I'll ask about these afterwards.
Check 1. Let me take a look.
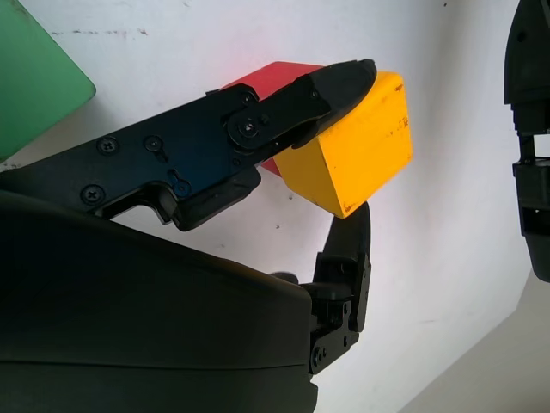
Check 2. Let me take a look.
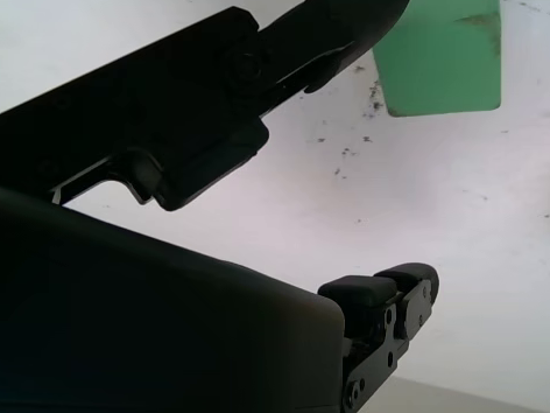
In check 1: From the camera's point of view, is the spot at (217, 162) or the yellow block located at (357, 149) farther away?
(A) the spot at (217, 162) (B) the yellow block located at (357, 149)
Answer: (B)
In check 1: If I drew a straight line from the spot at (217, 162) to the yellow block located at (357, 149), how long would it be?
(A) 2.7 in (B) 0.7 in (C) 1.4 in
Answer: (A)
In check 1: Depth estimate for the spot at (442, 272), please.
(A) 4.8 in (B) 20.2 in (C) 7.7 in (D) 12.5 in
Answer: (B)
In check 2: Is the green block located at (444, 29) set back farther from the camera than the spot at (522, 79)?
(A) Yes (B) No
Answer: (B)
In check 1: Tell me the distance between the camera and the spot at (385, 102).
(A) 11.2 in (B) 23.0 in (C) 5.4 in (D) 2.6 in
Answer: (C)
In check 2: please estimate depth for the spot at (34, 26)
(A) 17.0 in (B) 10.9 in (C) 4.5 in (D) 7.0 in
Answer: (B)
